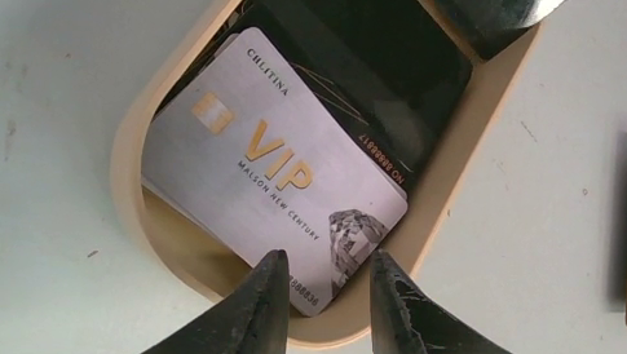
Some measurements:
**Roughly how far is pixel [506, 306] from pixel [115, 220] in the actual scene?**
0.191 meters

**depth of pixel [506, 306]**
0.272 meters

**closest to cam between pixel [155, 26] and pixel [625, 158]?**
pixel [155, 26]

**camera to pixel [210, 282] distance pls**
0.165 meters

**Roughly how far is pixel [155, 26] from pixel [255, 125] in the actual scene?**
0.051 meters

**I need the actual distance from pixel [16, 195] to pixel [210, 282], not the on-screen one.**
0.063 meters

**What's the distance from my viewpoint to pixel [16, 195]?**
0.167 meters

